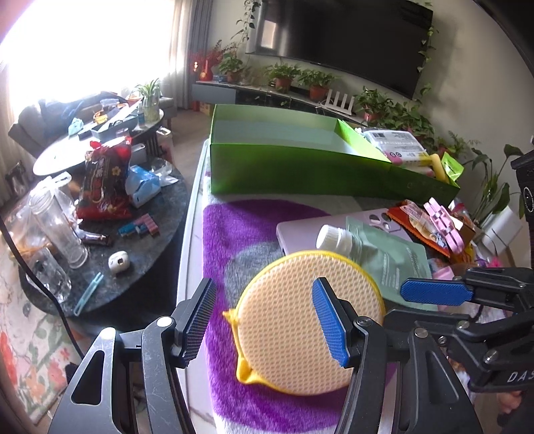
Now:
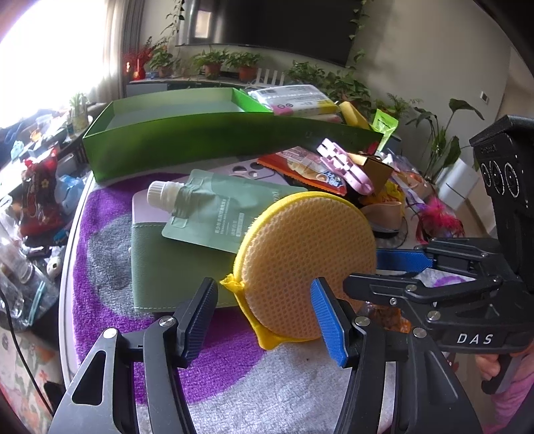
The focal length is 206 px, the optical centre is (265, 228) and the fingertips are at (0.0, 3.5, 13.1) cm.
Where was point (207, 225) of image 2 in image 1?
[376, 276]
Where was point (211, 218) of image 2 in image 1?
[378, 271]
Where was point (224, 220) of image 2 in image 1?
[387, 274]
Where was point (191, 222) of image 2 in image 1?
[363, 272]
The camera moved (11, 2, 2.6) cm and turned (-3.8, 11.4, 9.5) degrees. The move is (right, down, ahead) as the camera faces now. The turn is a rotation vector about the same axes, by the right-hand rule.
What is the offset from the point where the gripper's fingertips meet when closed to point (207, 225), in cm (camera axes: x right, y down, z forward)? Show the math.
Same point in image 1: (376, 276)
Lens distortion: too large to triangulate
Estimated depth ≈ 14.8 cm
Right of the camera = (x - centre x) × depth / focal length = (207 - 265) × 14.8 / 206 = -4.2 cm
Down from the camera = (y - centre y) × depth / focal length = (225 - 228) × 14.8 / 206 = -0.2 cm
Offset = (right, down, depth) - fingertips = (-4.2, -0.2, 14.8) - (0.0, 3.5, 13.1) = (-4.2, -3.7, 1.7) cm
Would closing now pinch that exact spot? no
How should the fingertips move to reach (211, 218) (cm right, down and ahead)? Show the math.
Same point in image 1: (378, 271)
Lens distortion: too large to triangulate
Estimated depth ≈ 15.1 cm
Right of the camera = (x - centre x) × depth / focal length = (211 - 265) × 15.1 / 206 = -4.0 cm
Down from the camera = (y - centre y) × depth / focal length = (218 - 228) × 15.1 / 206 = -0.7 cm
Offset = (right, down, depth) - fingertips = (-4.0, -0.7, 15.1) - (0.0, 3.5, 13.1) = (-4.0, -4.2, 2.0) cm
Would closing now pinch that exact spot? no
